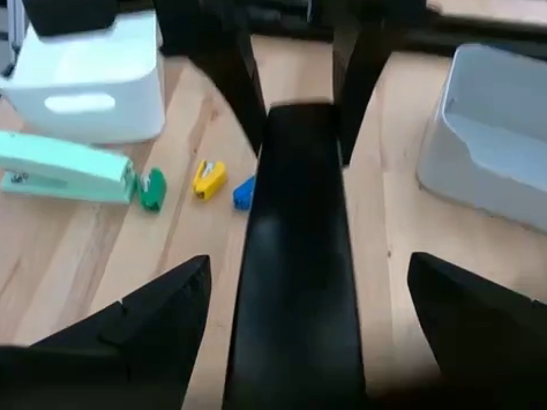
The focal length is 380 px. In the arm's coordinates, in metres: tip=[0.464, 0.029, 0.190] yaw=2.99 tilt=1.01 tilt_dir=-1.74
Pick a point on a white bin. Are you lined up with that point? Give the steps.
White bin: pixel (531, 154)
Where the gripper would land if lowered vertically: (309, 268)
Error right in the picture ≈ 0.273 m
Error up in the picture ≈ 0.235 m
Picture right, in the arm's axes = (cos(yaw), sin(yaw)) = (cos(2.99), sin(2.99)) = (-0.989, 0.151)
Picture up, in the arm's axes = (-sin(yaw), cos(yaw)) = (-0.151, -0.989)
Move = error right × picture right + error up × picture up = 0.273 × (-0.989, 0.151) + 0.235 × (-0.151, -0.989) = (-0.305, -0.191) m
New position = tip + move = (0.464, 0.029) + (-0.305, -0.191) = (0.159, -0.162) m
Length of the move = √((-0.305)² + (-0.191)²) = 0.360 m
Lined up (within 0.02 m)? 0.360 ≥ 0.02, so no
